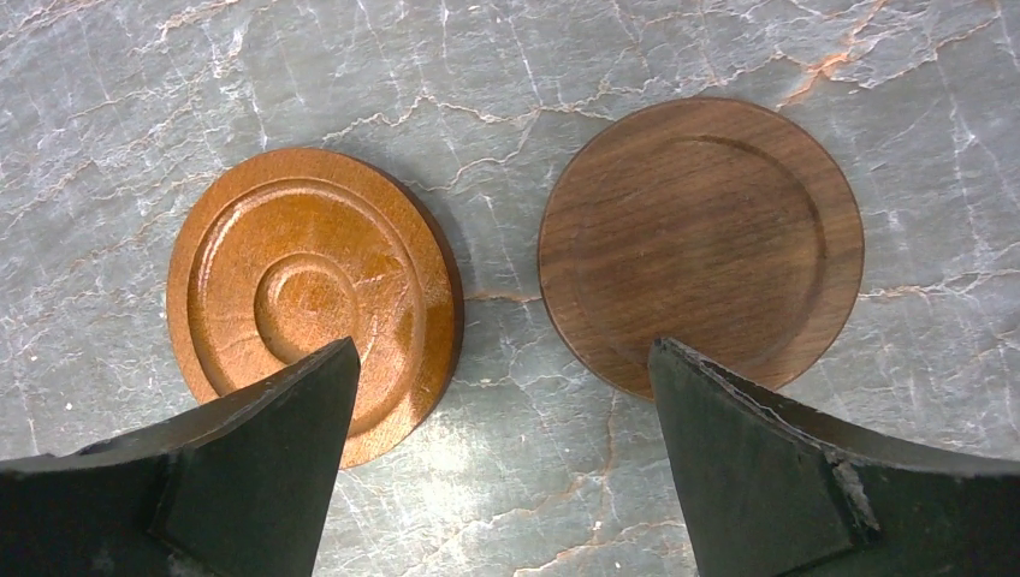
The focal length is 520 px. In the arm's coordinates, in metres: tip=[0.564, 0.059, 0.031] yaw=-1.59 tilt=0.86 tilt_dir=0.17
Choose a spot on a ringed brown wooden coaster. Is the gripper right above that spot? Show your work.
Ringed brown wooden coaster: at (703, 233)
Going straight down, the gripper lands at: (515, 338)
Offset right in the image ≈ 0.056 m
Offset up in the image ≈ 0.033 m
Image right, in the arm's axes = (cos(yaw), sin(yaw)) = (cos(-1.59), sin(-1.59)) = (-0.019, -1.000)
Image up, in the arm's axes = (-sin(yaw), cos(yaw)) = (1.000, -0.019)
Move = offset right × image right + offset up × image up = 0.056 × (-0.019, -1.000) + 0.033 × (1.000, -0.019) = (0.032, -0.057) m
New position = tip + move = (0.564, 0.059) + (0.032, -0.057) = (0.596, 0.002) m
Distance to move = √(0.032² + (-0.057)²) = 0.065 m
Lined up (within 0.02 m)? 0.065 ≥ 0.02, so no
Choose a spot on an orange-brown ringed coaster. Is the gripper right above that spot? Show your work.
Orange-brown ringed coaster: at (313, 261)
Going straight down, the gripper lands at: (515, 338)
Offset right in the image ≈ -0.068 m
Offset up in the image ≈ 0.025 m
Image right, in the arm's axes = (cos(yaw), sin(yaw)) = (cos(-1.59), sin(-1.59)) = (-0.019, -1.000)
Image up, in the arm's axes = (-sin(yaw), cos(yaw)) = (1.000, -0.019)
Move = offset right × image right + offset up × image up = -0.068 × (-0.019, -1.000) + 0.025 × (1.000, -0.019) = (0.026, 0.068) m
New position = tip + move = (0.564, 0.059) + (0.026, 0.068) = (0.590, 0.127) m
Distance to move = √(0.026² + 0.068²) = 0.073 m
Lined up (within 0.02 m)? 0.073 ≥ 0.02, so no
